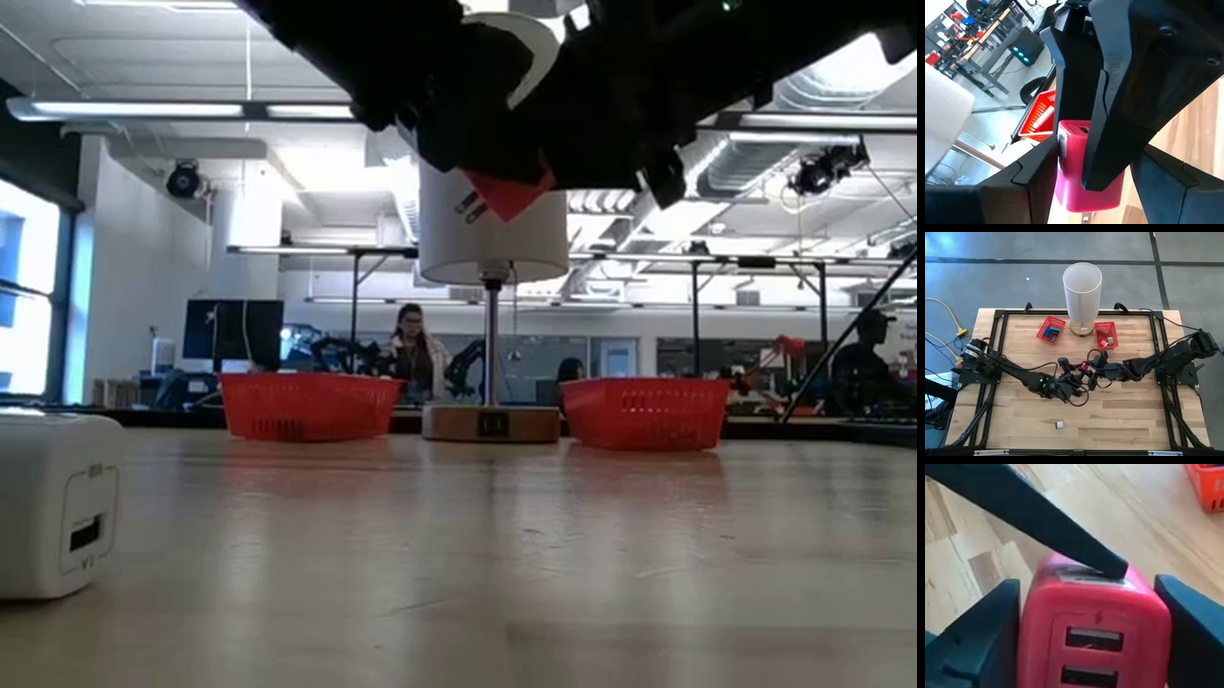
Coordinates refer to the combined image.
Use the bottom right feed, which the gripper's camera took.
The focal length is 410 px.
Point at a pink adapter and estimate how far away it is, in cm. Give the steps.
Position in the image: (1092, 643)
Edge pixels: (1020, 634), (1167, 656)
Span in pixels = √((1167 − 1020)² + (656 − 634)²) = 149 px
True span ≈ 3.0 cm
Distance from the camera = focal length × true span ÷ span in pixels = 410 × 3.0 ÷ 149 = 8.3 cm
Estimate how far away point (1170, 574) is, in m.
0.320
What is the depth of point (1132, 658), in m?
0.081
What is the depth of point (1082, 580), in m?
0.085
